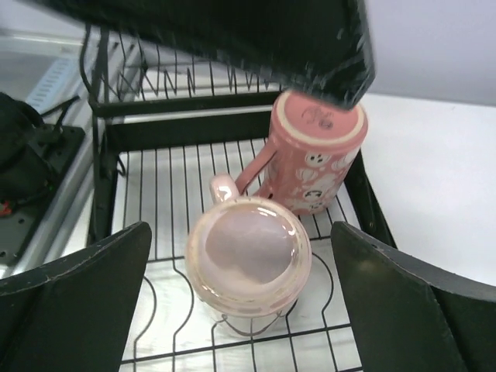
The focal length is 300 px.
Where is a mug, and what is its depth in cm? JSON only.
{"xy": [307, 155], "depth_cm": 25.9}
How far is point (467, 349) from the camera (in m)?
0.062
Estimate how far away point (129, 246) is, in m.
0.122
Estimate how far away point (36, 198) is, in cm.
36.5
